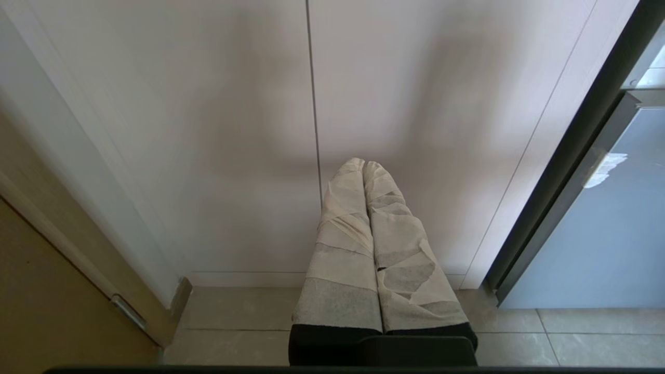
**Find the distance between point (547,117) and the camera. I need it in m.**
0.665 meters.

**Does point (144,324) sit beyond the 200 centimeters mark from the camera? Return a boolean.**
False

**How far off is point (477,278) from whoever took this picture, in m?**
1.094 meters.

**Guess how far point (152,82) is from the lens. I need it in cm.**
59.2 centimeters.

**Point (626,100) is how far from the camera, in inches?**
23.3 inches.

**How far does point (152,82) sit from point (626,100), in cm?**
83.6 centimeters.

